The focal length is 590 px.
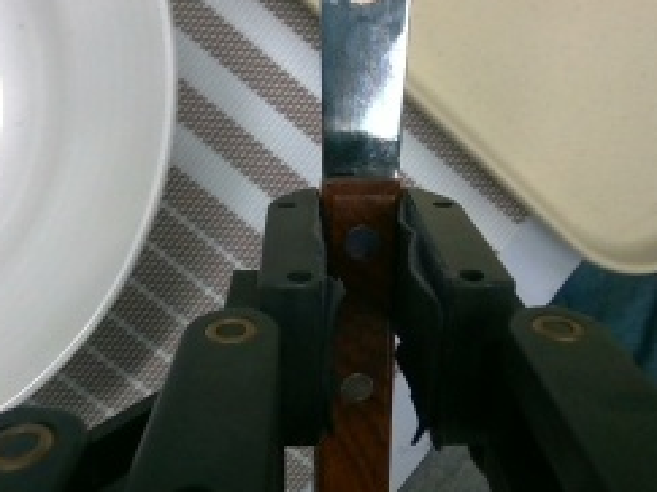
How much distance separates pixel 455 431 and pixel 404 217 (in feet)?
0.118

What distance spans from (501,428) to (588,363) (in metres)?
0.017

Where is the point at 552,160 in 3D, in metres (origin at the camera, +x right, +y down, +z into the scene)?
(0.075, -0.028, 0.198)

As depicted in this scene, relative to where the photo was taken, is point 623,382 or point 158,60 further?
point 158,60

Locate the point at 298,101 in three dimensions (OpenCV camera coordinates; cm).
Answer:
(-1.0, -4.6, 19.0)

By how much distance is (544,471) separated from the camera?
68 mm

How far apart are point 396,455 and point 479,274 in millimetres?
138

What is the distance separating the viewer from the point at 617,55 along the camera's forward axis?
0.198 m

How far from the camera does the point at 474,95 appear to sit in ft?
0.635

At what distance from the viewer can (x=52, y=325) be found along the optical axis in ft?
0.521

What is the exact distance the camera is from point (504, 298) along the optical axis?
78 millimetres

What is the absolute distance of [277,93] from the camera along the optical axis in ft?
0.620

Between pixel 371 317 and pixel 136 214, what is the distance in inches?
3.28

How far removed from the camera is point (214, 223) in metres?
0.189

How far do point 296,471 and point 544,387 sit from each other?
0.152m

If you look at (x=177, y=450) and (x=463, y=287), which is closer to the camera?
(x=177, y=450)

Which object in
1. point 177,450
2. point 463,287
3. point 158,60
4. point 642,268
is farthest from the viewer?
point 642,268

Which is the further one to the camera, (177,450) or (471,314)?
(471,314)

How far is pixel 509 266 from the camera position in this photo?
0.200 m

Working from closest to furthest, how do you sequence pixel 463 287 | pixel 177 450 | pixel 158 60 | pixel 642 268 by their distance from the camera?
1. pixel 177 450
2. pixel 463 287
3. pixel 158 60
4. pixel 642 268

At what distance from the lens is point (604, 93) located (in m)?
0.199

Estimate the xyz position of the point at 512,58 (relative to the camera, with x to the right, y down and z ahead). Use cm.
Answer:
(6.0, -6.1, 19.4)

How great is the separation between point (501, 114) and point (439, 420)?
138 mm
